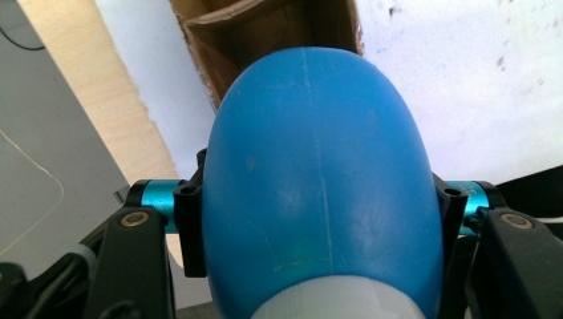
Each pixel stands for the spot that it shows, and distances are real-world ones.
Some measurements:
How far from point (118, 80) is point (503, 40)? 46.3 centimetres
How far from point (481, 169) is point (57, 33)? 56.0 centimetres
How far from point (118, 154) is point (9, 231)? 131.6 centimetres
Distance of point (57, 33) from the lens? 34.1 centimetres
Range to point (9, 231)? 124.4 centimetres
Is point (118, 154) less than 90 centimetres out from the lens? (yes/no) yes
